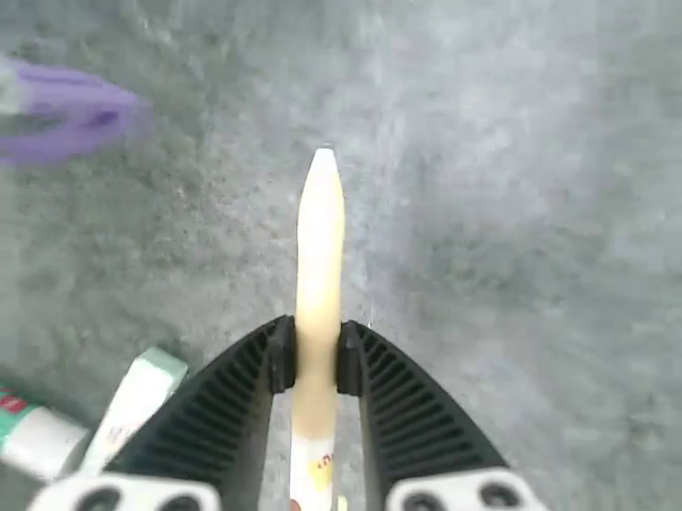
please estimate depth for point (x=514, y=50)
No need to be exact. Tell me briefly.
The camera is 0.17 m from point (x=514, y=50).
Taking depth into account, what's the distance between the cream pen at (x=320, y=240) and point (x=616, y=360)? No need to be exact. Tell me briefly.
0.13 m or so.
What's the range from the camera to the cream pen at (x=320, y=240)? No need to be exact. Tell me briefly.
It's roughly 0.12 m from the lens.
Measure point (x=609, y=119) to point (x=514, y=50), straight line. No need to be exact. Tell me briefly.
Best guess: 0.04 m.
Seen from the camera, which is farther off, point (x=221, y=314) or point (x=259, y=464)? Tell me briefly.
That's point (x=221, y=314).
